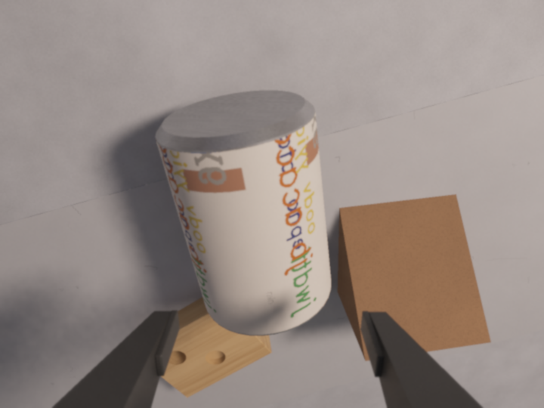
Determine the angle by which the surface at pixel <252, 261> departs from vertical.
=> 84°
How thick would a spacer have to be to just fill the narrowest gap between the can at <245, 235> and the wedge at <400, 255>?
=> 0.02 m
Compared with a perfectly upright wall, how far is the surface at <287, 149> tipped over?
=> 58°
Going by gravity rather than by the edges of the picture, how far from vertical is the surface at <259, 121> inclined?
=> 0°
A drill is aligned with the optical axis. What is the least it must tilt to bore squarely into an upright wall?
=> 61°
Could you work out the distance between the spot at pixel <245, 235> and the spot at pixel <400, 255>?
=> 0.13 m
